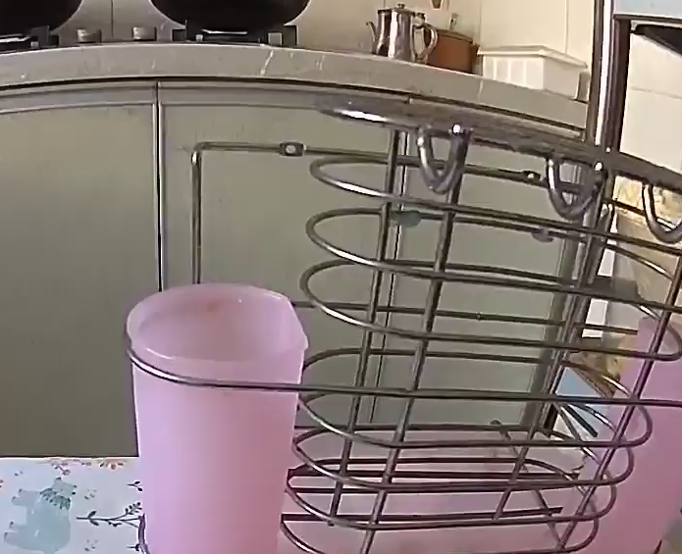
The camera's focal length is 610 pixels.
| the point at (171, 540) depth | 20.6 centimeters |
| camera-to-point at (151, 16) distance | 128.5 centimeters |
| the point at (32, 446) z-depth | 92.5 centimeters |
| the point at (652, 106) or the point at (154, 45) farther away | The point at (652, 106) |
| depth to the point at (123, 17) | 126.2 centimeters |
| depth at the point at (52, 196) | 81.6 centimeters |
| Distance (the point at (123, 17), the point at (154, 45)) | 58.5 centimeters |
